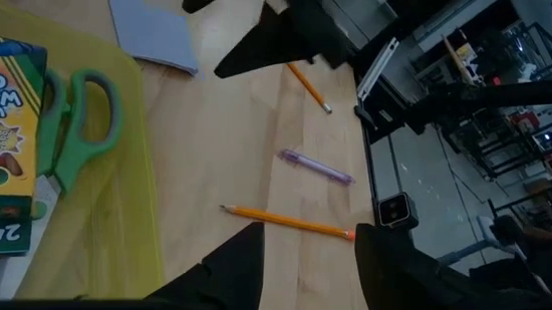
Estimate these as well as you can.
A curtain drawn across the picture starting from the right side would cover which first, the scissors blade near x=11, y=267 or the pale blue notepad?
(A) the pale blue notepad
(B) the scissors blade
(A)

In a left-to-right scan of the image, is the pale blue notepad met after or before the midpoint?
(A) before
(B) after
(A)

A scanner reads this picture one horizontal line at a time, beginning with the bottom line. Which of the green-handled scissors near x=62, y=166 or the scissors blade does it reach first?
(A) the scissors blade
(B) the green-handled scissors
(A)

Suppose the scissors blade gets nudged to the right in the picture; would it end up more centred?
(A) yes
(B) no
(A)

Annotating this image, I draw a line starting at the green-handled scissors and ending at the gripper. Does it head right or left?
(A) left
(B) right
(B)

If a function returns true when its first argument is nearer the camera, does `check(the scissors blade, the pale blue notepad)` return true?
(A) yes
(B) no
(A)

